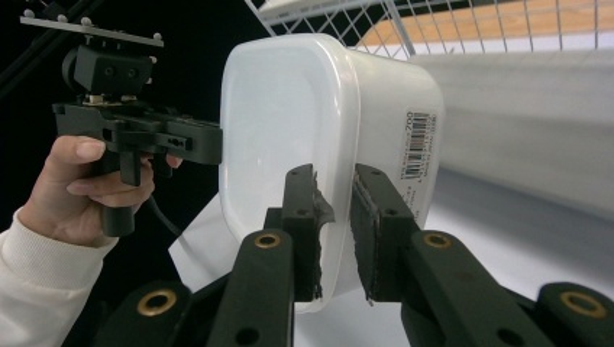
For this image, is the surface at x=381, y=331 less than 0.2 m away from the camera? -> No.
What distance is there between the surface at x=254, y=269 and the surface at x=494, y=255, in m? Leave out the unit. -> 0.252
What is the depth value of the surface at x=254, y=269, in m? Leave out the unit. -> 0.058
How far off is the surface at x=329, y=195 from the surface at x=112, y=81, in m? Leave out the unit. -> 0.214
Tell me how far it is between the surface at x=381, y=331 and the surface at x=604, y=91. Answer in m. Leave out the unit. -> 0.270
